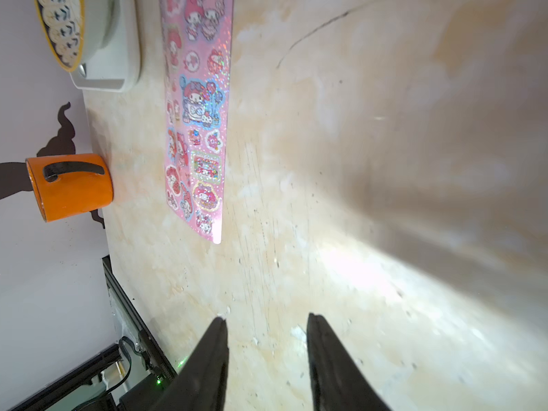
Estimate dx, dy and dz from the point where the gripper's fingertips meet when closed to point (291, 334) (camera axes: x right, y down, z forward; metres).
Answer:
(0.015, 0.039, 0.072)

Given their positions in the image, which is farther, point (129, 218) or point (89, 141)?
point (89, 141)

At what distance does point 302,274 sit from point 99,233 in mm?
559

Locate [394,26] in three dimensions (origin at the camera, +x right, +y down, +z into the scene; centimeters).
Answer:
(4.6, -6.4, 8.8)

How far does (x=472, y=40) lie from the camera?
76 millimetres

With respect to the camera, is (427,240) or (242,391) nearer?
(427,240)

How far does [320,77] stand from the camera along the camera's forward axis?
0.11 metres

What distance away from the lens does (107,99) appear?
29.5cm

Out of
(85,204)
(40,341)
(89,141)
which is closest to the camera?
(85,204)

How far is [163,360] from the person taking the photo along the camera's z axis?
15.46 inches

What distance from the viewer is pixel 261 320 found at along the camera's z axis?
0.19 meters

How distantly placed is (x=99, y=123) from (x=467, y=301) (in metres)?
0.44

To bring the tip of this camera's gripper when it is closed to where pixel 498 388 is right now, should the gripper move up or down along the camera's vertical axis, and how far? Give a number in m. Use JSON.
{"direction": "down", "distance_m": 0.021}

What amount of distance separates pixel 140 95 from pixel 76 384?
73.1 centimetres

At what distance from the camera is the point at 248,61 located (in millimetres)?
135

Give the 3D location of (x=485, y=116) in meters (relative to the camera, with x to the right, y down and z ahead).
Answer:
(0.071, -0.028, 0.079)

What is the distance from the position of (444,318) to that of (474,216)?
1.74 inches

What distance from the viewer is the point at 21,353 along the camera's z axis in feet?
1.58

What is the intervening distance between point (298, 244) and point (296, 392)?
0.384 ft

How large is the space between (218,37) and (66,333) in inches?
28.21

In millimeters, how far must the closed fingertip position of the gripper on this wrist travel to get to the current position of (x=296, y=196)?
68

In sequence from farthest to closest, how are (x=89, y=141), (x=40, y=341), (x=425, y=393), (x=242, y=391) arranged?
(x=40, y=341) → (x=89, y=141) → (x=242, y=391) → (x=425, y=393)

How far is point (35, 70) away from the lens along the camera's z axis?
1.143 ft

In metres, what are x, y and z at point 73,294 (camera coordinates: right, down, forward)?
(-0.459, 0.189, 0.520)

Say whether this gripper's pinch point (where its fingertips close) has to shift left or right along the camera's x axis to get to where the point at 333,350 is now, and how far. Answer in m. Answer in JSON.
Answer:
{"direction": "right", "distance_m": 0.021}

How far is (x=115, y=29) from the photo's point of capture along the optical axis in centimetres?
22.1
